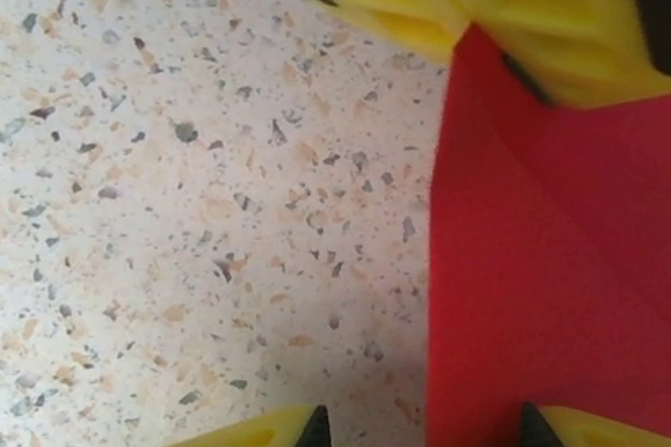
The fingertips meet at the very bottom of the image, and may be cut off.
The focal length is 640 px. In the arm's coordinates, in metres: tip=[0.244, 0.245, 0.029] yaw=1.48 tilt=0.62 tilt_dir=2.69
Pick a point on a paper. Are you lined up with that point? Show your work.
Paper: pixel (660, 211)
Where the gripper would land, going straight down: (416, 427)
Offset right in the image ≈ 0.047 m
Offset up in the image ≈ 0.034 m
Image right, in the arm's axes = (cos(yaw), sin(yaw)) = (cos(1.48), sin(1.48)) = (0.091, 0.996)
Image up, in the arm's axes = (-sin(yaw), cos(yaw)) = (-0.996, 0.091)
Move = offset right * image right + offset up * image up = 0.047 * (0.091, 0.996) + 0.034 * (-0.996, 0.091) = (-0.030, 0.050) m
Goal = tip + move = (0.244, 0.245) + (-0.030, 0.050) = (0.214, 0.295) m
Distance to move = sqrt((-0.030)^2 + 0.050^2) = 0.058 m
Lined up (within 0.02 m)? 0.058 >= 0.02, so no
